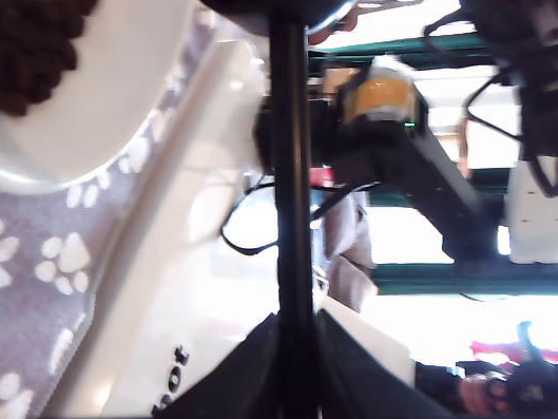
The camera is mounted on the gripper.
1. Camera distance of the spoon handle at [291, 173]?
approx. 11.3 cm
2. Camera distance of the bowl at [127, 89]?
approx. 16.8 cm
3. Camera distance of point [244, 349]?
approx. 10.5 cm
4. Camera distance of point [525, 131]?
approx. 34.8 cm
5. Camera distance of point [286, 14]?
approx. 11.4 cm
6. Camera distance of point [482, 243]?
approx. 51.1 cm
